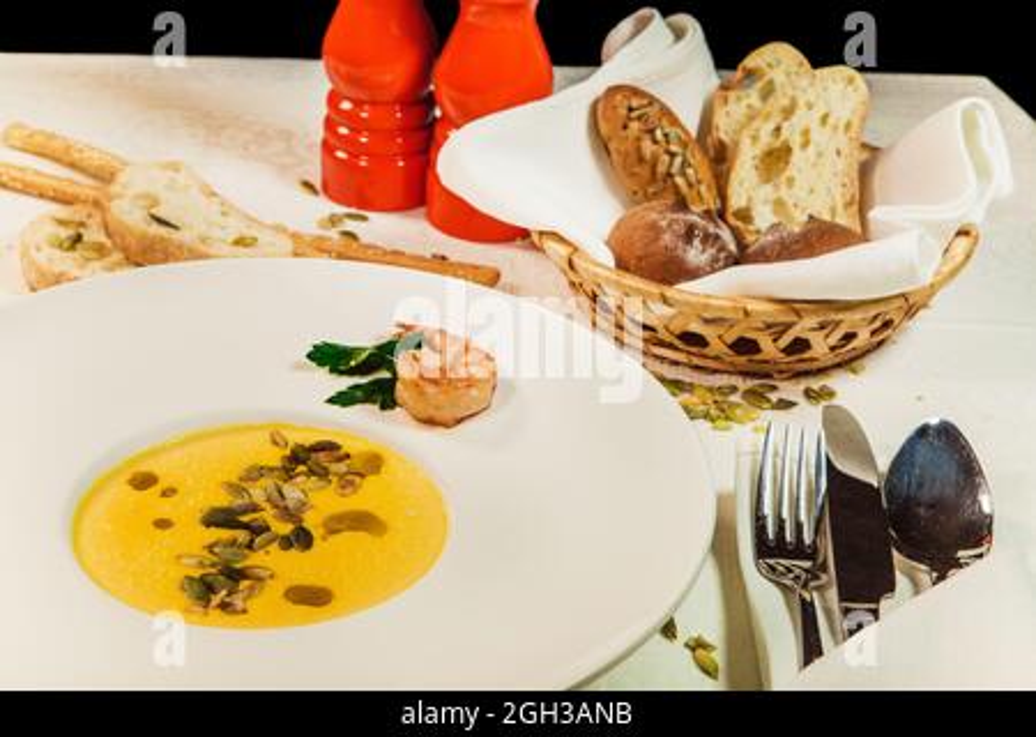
Q1. When you look at this photo, can you tell me which of the two, the silver fork near (793,526) or the sliced white bread near (183,219), is positioned farther away from the camera that took it?
A1. I'd go with the sliced white bread.

Q2. depth of the wicker bread basket near (742,318)
Use cm.
A2. 105.6 cm, roughly.

Q3. I'm trying to tell which is farther from the camera, the silver knife near (855,523) or the white cloth napkin in basket near (682,74).
A3. The white cloth napkin in basket is the more distant one.

Q4. Distance from the breadstick near (392,259) to the wicker bread basket near (742,318), in cm?
A4. My estimate is 21.2 cm.

Q5. If you measured straight from the sliced white bread near (183,219) to the silver knife near (855,523) with a ruler, what would you get, in cm?
A5. About 41.8 cm.

